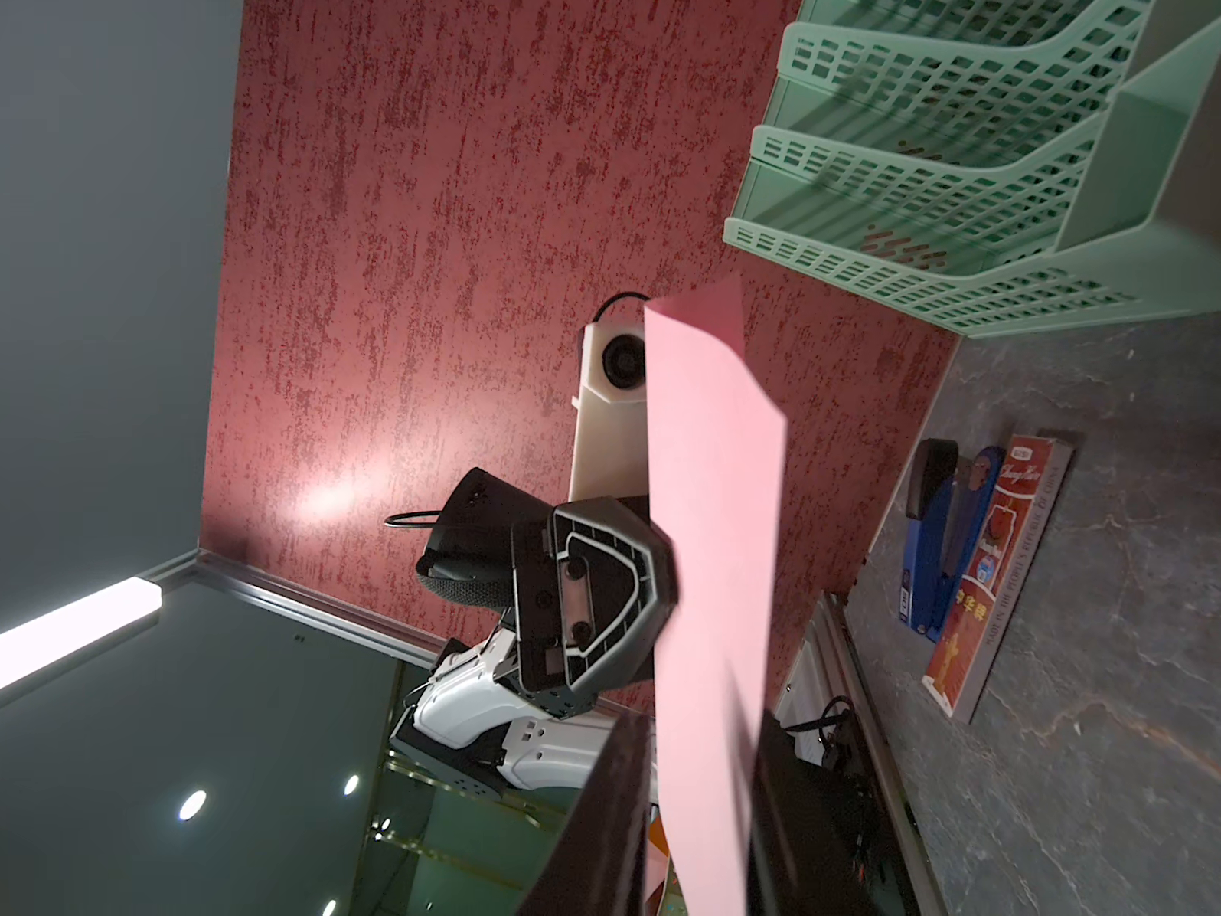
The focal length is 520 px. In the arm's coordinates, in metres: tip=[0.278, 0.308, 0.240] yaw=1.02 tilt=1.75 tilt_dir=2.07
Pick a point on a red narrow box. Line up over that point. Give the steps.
Red narrow box: pixel (994, 571)
Going straight down, the gripper lands: right of the image
Gap right in the image ~ 0.069 m, ignoring height (the point only appears left of the landing spot because of the viewpoint)
Gap up in the image ~ 0.272 m
Image right, in the arm's axes = (cos(yaw), sin(yaw)) = (cos(1.02), sin(1.02)) = (0.523, 0.852)
Image up, in the arm's axes = (-sin(yaw), cos(yaw)) = (-0.852, 0.523)
Move = gap right * image right + gap up * image up = 0.069 * (0.523, 0.852) + 0.272 * (-0.852, 0.523) = (-0.196, 0.201) m
Goal = tip + move = (0.278, 0.308) + (-0.196, 0.201) = (0.082, 0.509) m
Distance to move = sqrt((-0.196)**2 + 0.201**2) = 0.281 m
Lined up before moving (within 0.02 m)? 0.281 >= 0.02, so no
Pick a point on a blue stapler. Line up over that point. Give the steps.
Blue stapler: pixel (954, 542)
Going straight down, the gripper lands: right of the image
Gap right in the image ~ 0.081 m, ignoring height (the point only appears left of the landing spot because of the viewpoint)
Gap up in the image ~ 0.321 m
Image right, in the arm's axes = (cos(yaw), sin(yaw)) = (cos(1.02), sin(1.02)) = (0.523, 0.852)
Image up, in the arm's axes = (-sin(yaw), cos(yaw)) = (-0.852, 0.523)
Move = gap right * image right + gap up * image up = 0.081 * (0.523, 0.852) + 0.321 * (-0.852, 0.523) = (-0.231, 0.237) m
Goal = tip + move = (0.278, 0.308) + (-0.231, 0.237) = (0.047, 0.545) m
Distance to move = sqrt((-0.231)**2 + 0.237**2) = 0.331 m
Lined up before moving (within 0.02 m)? 0.331 >= 0.02, so no
